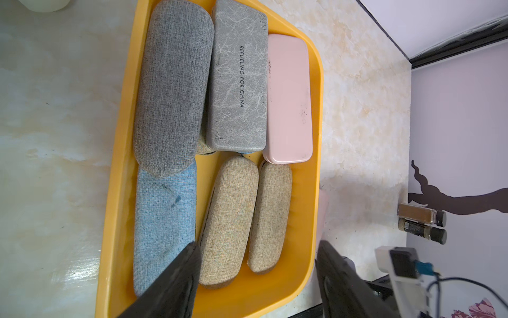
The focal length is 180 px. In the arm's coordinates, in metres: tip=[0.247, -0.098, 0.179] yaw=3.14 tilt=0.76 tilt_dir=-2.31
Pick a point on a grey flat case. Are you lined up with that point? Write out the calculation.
Grey flat case: pixel (237, 76)
Going straight down, the gripper lands at: (195, 207)
Error right in the picture ~ 0.034 m
Error up in the picture ~ 0.137 m
Picture right, in the arm's axes = (cos(yaw), sin(yaw)) = (cos(3.14), sin(3.14)) = (-1.000, 0.002)
Picture up, in the arm's axes = (-sin(yaw), cos(yaw)) = (-0.002, -1.000)
Move = error right * picture right + error up * picture up = 0.034 * (-1.000, 0.002) + 0.137 * (-0.002, -1.000) = (-0.034, -0.137) m
Target = tip + move = (0.247, -0.098) + (-0.034, -0.137) = (0.213, -0.235) m
Distance to move = sqrt((-0.034)**2 + (-0.137)**2) = 0.141 m
Lined up (within 0.02 m)? 0.141 >= 0.02, so no
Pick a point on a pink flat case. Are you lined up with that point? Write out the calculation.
Pink flat case: pixel (289, 99)
Going straight down, the gripper lands at: (195, 207)
Error right in the picture ~ 0.111 m
Error up in the picture ~ 0.127 m
Picture right, in the arm's axes = (cos(yaw), sin(yaw)) = (cos(3.14), sin(3.14)) = (-1.000, 0.002)
Picture up, in the arm's axes = (-sin(yaw), cos(yaw)) = (-0.002, -1.000)
Move = error right * picture right + error up * picture up = 0.111 * (-1.000, 0.002) + 0.127 * (-0.002, -1.000) = (-0.111, -0.127) m
Target = tip + move = (0.247, -0.098) + (-0.111, -0.127) = (0.136, -0.225) m
Distance to move = sqrt((-0.111)**2 + (-0.127)**2) = 0.169 m
Lined up (within 0.02 m)? 0.169 >= 0.02, so no
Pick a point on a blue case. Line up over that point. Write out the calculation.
Blue case: pixel (164, 220)
Going straight down, the gripper lands at: (195, 207)
Error right in the picture ~ -0.033 m
Error up in the picture ~ -0.008 m
Picture right, in the arm's axes = (cos(yaw), sin(yaw)) = (cos(3.14), sin(3.14)) = (-1.000, 0.002)
Picture up, in the arm's axes = (-sin(yaw), cos(yaw)) = (-0.002, -1.000)
Move = error right * picture right + error up * picture up = -0.033 * (-1.000, 0.002) + (-0.008) * (-0.002, -1.000) = (0.033, 0.008) m
Target = tip + move = (0.247, -0.098) + (0.033, 0.008) = (0.280, -0.090) m
Distance to move = sqrt(0.033**2 + 0.008**2) = 0.034 m
Lined up to begin with (within 0.02 m)? 0.034 >= 0.02, so no
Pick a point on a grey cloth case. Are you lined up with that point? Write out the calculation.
Grey cloth case: pixel (173, 87)
Going straight down, the gripper lands at: (195, 207)
Error right in the picture ~ -0.032 m
Error up in the picture ~ 0.110 m
Picture right, in the arm's axes = (cos(yaw), sin(yaw)) = (cos(3.14), sin(3.14)) = (-1.000, 0.002)
Picture up, in the arm's axes = (-sin(yaw), cos(yaw)) = (-0.002, -1.000)
Move = error right * picture right + error up * picture up = -0.032 * (-1.000, 0.002) + 0.110 * (-0.002, -1.000) = (0.032, -0.110) m
Target = tip + move = (0.247, -0.098) + (0.032, -0.110) = (0.279, -0.208) m
Distance to move = sqrt(0.032**2 + (-0.110)**2) = 0.115 m
Lined up (within 0.02 m)? 0.115 >= 0.02, so no
